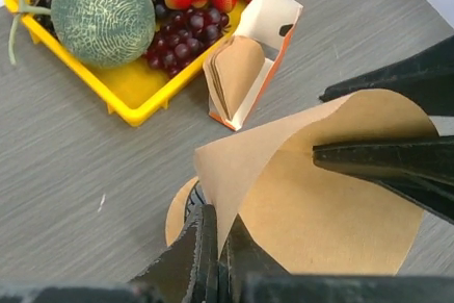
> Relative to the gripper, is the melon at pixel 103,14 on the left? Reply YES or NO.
YES.
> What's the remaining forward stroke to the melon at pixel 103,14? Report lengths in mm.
329 millimeters.
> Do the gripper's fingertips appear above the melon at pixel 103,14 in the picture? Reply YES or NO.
NO.
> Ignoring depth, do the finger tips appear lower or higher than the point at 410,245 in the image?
Higher.
